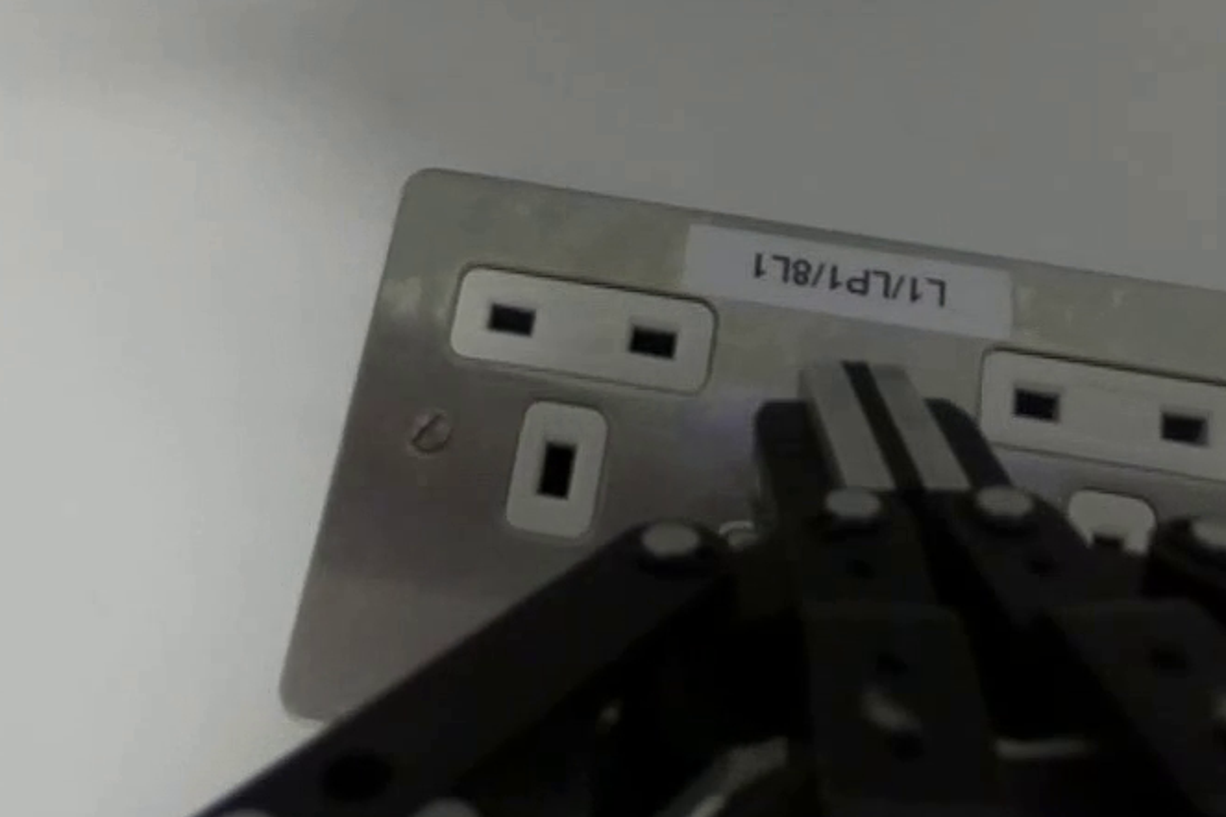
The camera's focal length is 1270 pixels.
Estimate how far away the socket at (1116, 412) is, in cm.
19.5
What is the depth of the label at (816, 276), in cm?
19.9
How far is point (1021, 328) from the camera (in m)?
0.20
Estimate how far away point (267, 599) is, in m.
0.18
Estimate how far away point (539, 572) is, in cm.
18.1
